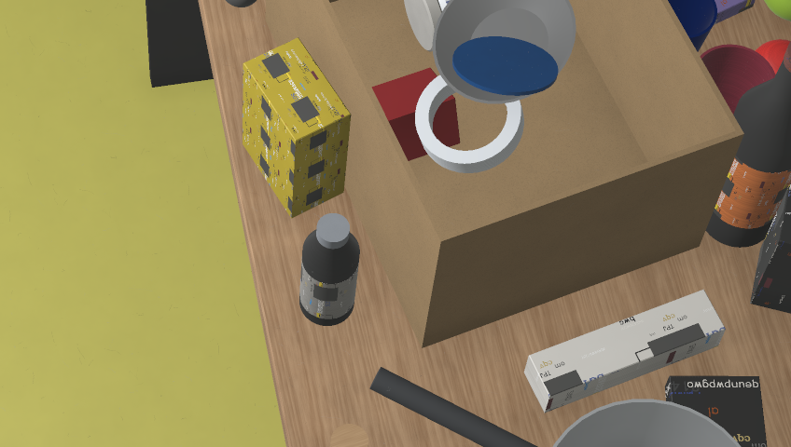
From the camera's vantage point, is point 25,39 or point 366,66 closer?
point 366,66

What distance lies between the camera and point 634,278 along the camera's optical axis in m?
2.198

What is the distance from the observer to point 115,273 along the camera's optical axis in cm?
312.1

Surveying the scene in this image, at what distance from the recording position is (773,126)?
204.1 cm

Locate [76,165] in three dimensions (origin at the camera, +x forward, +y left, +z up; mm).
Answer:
(3197, 453, 83)

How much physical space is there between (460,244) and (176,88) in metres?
1.363

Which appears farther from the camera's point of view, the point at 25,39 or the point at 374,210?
the point at 25,39

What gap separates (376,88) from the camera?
2.218 meters

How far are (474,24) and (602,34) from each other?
159 millimetres

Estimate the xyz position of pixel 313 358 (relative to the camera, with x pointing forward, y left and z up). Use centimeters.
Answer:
(213.5, 7.7, -12.9)

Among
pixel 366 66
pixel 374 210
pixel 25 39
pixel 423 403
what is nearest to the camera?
pixel 423 403

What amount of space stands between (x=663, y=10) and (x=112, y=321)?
1.227m

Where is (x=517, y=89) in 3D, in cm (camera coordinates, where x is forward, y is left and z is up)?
(206.5, -11.2, 12.3)

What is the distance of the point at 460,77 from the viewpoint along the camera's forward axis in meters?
2.146

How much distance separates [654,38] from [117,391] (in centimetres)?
116.6

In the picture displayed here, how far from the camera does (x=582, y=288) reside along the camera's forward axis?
218.6 centimetres

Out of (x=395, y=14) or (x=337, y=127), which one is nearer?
(x=337, y=127)

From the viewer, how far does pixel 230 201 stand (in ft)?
10.453

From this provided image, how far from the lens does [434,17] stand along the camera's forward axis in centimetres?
223.8

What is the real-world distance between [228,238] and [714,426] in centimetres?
127.5

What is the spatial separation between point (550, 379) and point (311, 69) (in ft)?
1.203

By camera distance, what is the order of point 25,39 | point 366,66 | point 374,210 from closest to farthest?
point 374,210, point 366,66, point 25,39

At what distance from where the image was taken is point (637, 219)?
209.5 cm
